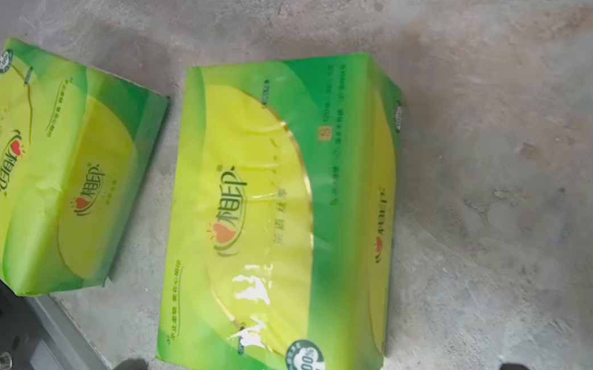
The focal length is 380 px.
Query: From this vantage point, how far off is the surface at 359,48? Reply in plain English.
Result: Roughly 0.22 m from the viewpoint.
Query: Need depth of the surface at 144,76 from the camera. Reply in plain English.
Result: Maybe 0.30 m.
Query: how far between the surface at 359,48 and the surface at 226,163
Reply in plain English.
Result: 0.11 m or so.
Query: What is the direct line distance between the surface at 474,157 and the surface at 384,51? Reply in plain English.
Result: About 0.08 m.
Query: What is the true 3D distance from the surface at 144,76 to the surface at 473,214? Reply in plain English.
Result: I get 0.26 m.
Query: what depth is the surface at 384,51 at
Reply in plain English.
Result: Roughly 0.21 m.
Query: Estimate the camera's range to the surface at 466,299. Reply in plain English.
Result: 0.19 m, roughly.
